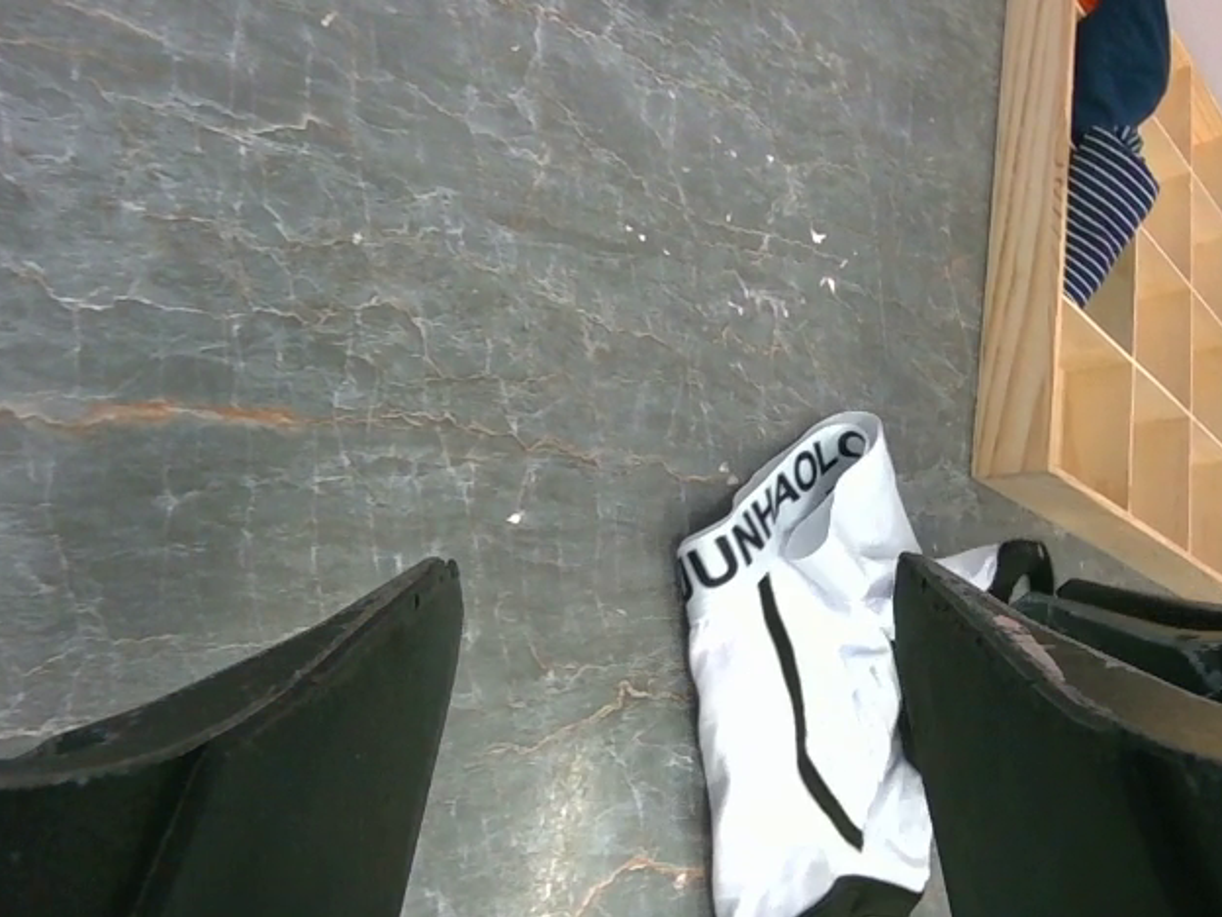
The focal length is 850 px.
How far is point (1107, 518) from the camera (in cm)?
53.8
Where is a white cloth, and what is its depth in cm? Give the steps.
Location: (784, 569)
Edges: (786, 451), (833, 888)
Apparent size = sqrt((833 - 786)^2 + (888 - 451)^2) = 440 px
Physical size: about 19.3 cm
Depth = focal length * physical size / apparent size = 850 * 19.3 / 440 = 37.3 cm
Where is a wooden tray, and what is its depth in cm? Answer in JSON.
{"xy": [1125, 383], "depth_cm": 56.6}
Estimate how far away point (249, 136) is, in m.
0.253
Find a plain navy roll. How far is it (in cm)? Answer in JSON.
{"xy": [1125, 40], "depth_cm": 55.9}
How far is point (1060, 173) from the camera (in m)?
0.524
